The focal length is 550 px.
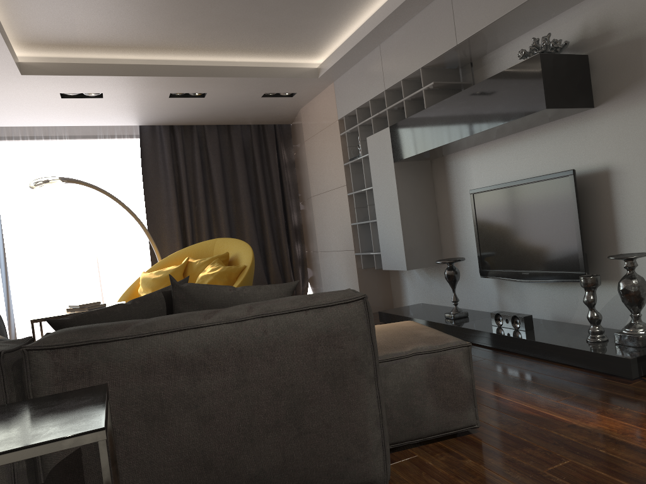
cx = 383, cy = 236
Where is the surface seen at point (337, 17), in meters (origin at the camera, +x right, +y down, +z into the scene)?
(-0.38, -1.83, 4.63)

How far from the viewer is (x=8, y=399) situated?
1.58 meters

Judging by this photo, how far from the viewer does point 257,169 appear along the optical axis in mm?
7611

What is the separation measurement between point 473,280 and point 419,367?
2541mm

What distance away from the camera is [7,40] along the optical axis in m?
3.99

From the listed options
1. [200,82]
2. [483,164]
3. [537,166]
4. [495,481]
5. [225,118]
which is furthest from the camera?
[225,118]

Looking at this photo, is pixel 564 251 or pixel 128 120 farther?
pixel 128 120

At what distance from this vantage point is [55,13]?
3.94 meters

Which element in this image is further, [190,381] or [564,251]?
[564,251]

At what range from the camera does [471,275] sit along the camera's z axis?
4.69 meters

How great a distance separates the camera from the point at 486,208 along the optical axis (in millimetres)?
4178

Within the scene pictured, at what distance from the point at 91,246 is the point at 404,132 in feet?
14.8

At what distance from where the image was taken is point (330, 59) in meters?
5.33

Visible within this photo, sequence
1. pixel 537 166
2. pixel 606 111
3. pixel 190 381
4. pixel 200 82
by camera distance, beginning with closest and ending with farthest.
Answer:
pixel 190 381
pixel 606 111
pixel 537 166
pixel 200 82

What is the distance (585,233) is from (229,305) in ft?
7.81

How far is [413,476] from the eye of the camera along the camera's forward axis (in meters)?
1.98

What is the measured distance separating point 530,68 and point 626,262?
4.05 ft

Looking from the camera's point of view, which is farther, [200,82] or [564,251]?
[200,82]

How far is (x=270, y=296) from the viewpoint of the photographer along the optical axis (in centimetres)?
209

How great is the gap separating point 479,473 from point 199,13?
12.6ft

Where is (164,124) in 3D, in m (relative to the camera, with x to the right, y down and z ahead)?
(-2.72, -1.39, 6.87)

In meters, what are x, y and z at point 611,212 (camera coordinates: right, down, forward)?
(1.36, -0.14, 3.31)

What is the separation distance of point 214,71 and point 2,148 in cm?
314
